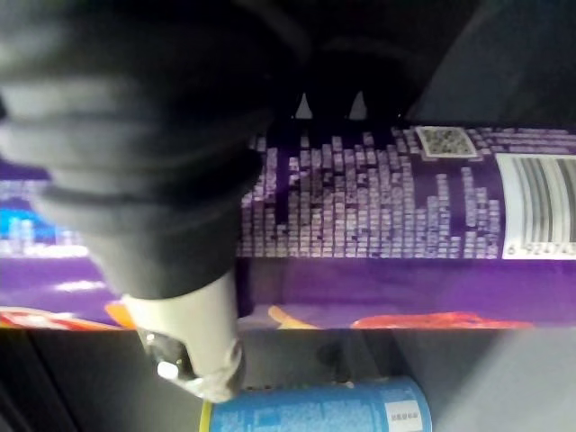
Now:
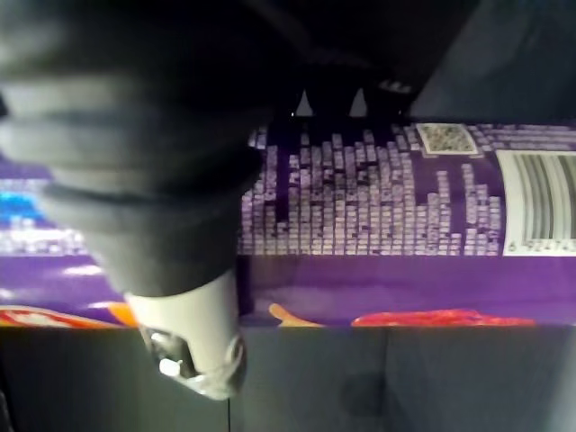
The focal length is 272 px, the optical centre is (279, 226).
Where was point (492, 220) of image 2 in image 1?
moved
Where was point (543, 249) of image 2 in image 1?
moved
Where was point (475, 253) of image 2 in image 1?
moved
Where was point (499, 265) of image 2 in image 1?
moved
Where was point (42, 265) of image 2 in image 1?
moved
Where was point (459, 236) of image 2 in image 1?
moved
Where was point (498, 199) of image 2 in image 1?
moved
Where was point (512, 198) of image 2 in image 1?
moved
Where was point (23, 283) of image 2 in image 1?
moved
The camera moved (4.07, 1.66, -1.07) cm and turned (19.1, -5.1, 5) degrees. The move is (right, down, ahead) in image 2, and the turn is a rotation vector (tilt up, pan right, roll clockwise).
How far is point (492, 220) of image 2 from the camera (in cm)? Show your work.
Same point in image 1: it moved, so can't triangulate
Depth ≈ 7.1 cm
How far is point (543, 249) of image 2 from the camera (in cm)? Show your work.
Same point in image 1: it moved, so can't triangulate
Depth ≈ 7.3 cm
